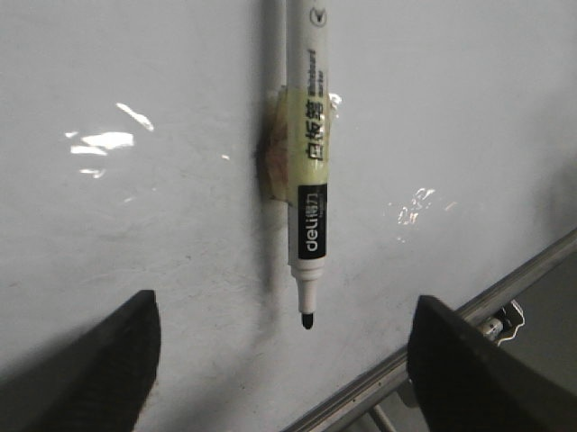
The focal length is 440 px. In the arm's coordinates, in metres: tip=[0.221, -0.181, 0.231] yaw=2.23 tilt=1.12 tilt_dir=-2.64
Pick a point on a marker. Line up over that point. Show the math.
Marker: pixel (307, 58)
Going straight down, the gripper lands at: (215, 412)
Offset right in the picture ~ -0.006 m (measured parallel to the ground, though from here the point appears right of the landing spot)
Offset up in the picture ~ 0.077 m
Picture right, in the arm's axes = (cos(yaw), sin(yaw)) = (cos(2.23), sin(2.23)) = (-0.612, 0.790)
Picture up, in the arm's axes = (-sin(yaw), cos(yaw)) = (-0.790, -0.612)
Move = offset right * picture right + offset up * picture up = -0.006 * (-0.612, 0.790) + 0.077 * (-0.790, -0.612) = (-0.057, -0.052) m
New position = tip + move = (0.221, -0.181) + (-0.057, -0.052) = (0.164, -0.233) m
Distance to move = sqrt((-0.057)**2 + (-0.052)**2) = 0.077 m
Lined up already (within 0.02 m)? 0.077 >= 0.02, so no
